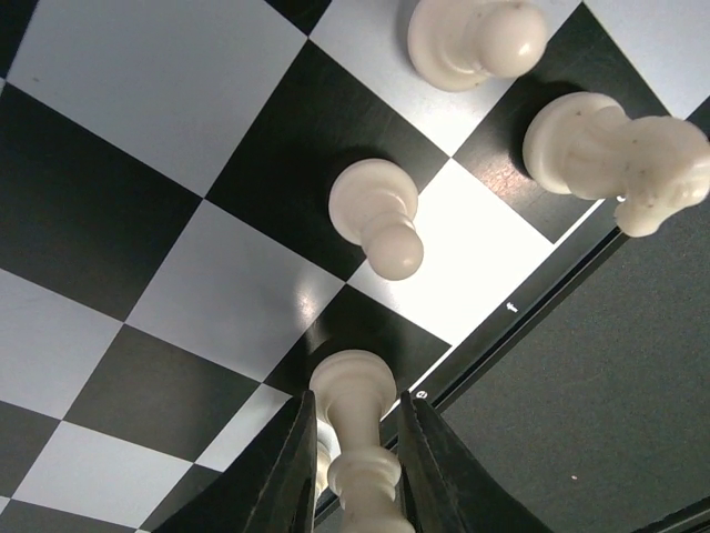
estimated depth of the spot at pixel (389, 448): 0.12 m
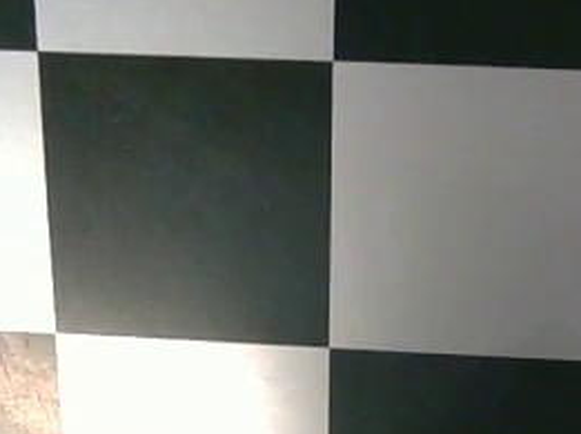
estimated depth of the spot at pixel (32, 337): 0.10 m
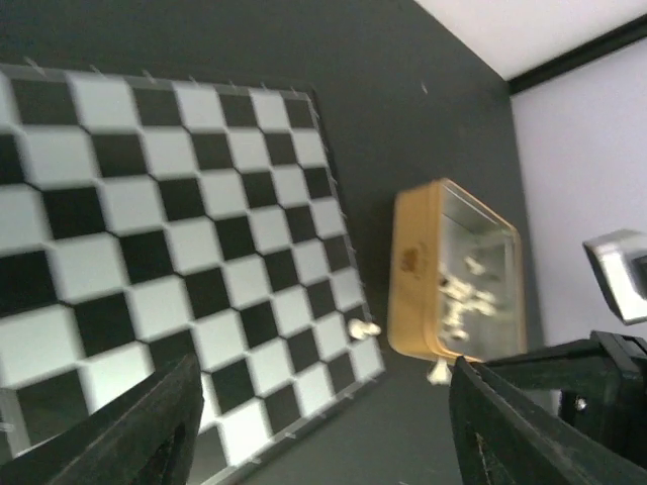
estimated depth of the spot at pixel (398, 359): 0.40 m
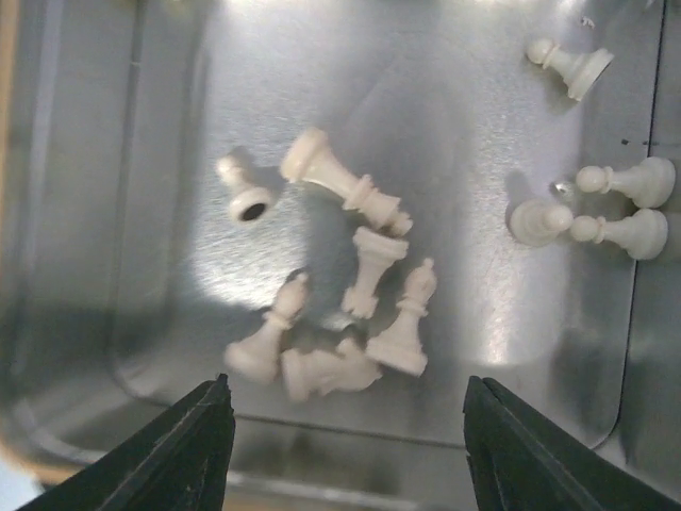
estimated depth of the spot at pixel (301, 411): 0.15 m
